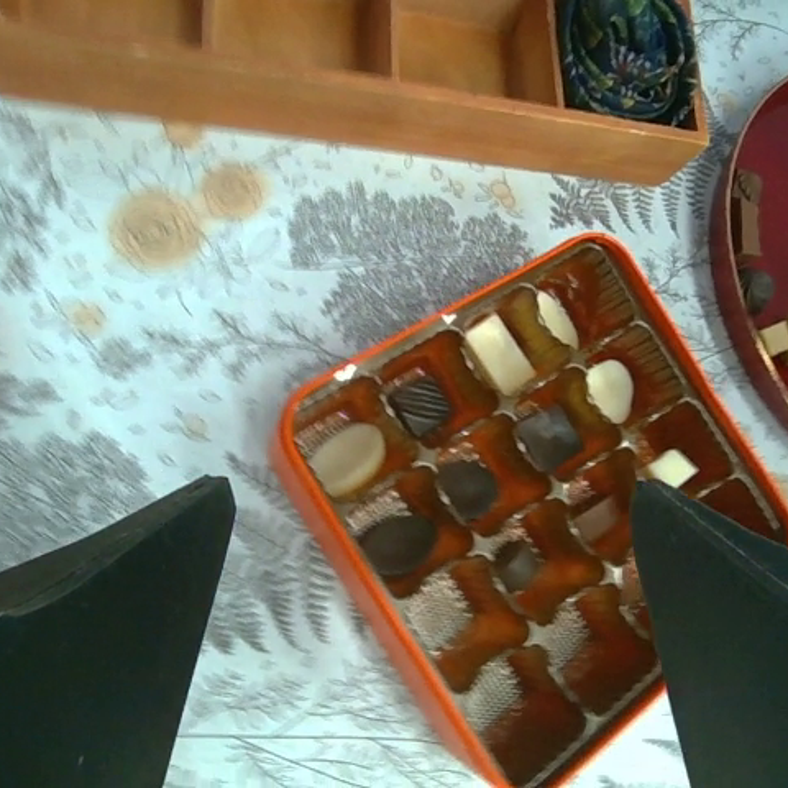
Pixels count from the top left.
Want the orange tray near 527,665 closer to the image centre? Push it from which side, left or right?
Right
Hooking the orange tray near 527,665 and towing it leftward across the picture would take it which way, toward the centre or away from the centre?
Toward the centre
